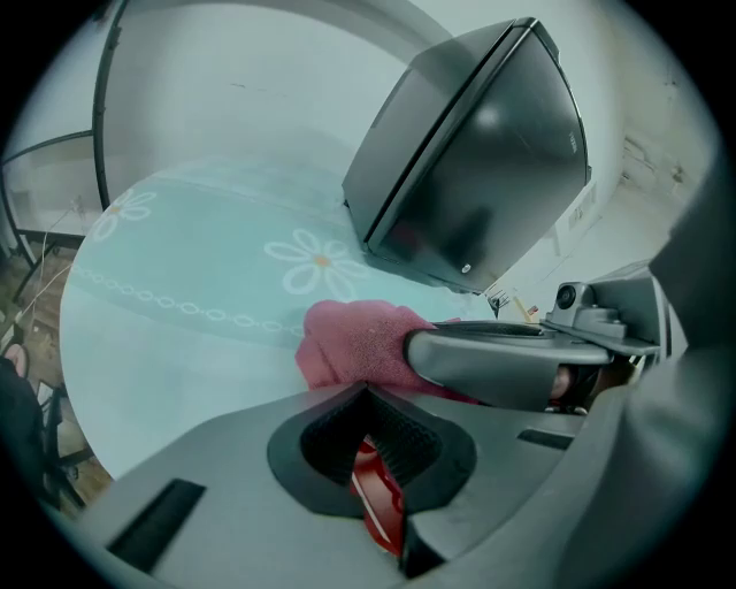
- What's the range from the camera to the surface at (227, 184), in inches? Roughly is fine. Number only.
= 10
- Judging from the image, how far is the surface at (222, 351) from the surface at (309, 281), in inches? Roughly is fine. Number only.
= 5
- For this image, determine the depth of the surface at (370, 249). Answer in inches. Roughly is fine. Number only.
= 11
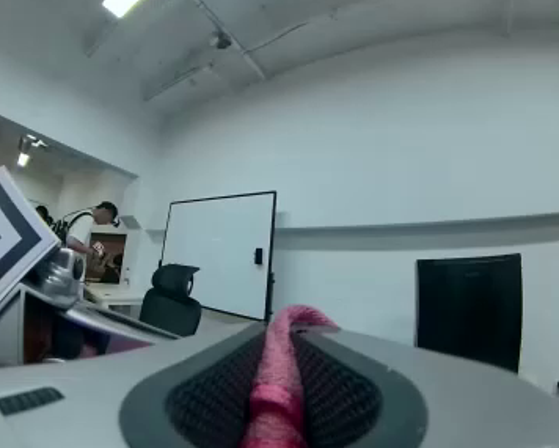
- What's the range from the camera to the surface at (126, 24), in inches? Roughly is fine. Number only.
= 64
- Judging from the image, how far is the surface at (126, 24) from the surface at (88, 65), in inches? Roughly is fine. Number only.
= 28
- For this image, determine the depth of the surface at (376, 228). Answer in inches. Roughly is fine. Number only.
= 60
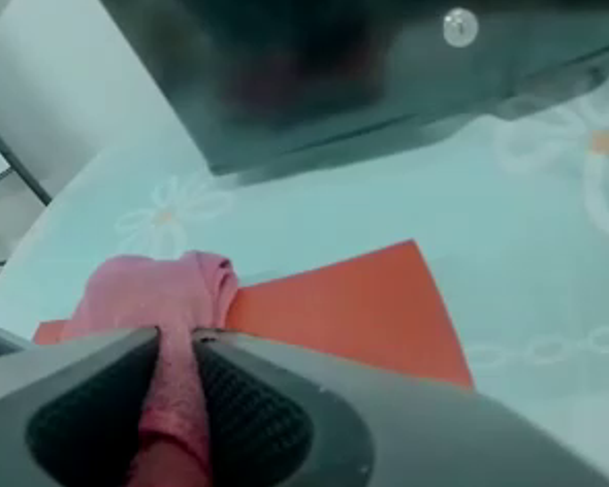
- What's the range from the camera to the surface at (259, 21), in inches? Roughly is fine. Number only.
= 6
- Judging from the image, how far is the surface at (120, 128) from the surface at (382, 122), in inches? Roughly is fine. Number only.
= 39
- For this image, determine the depth of the surface at (129, 172). Answer in inches. Roughly is fine. Number only.
= 17
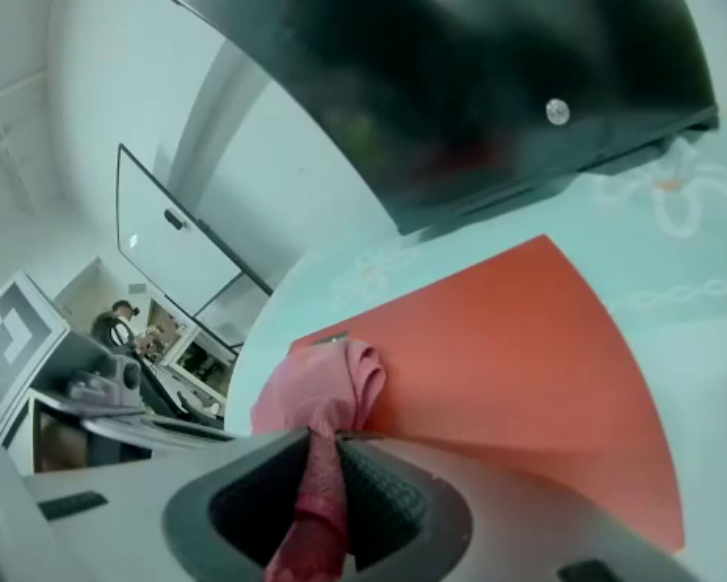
- What's the range from the camera to the surface at (246, 209), in inches? Roughly is fine. Number only.
= 44
- Judging from the image, how far is the surface at (328, 312) from the surface at (304, 447), in inches? Roughly is fine. Number only.
= 10
- For this image, determine the depth of the surface at (332, 460). Answer in inches. Roughly is fine. Number only.
= 4
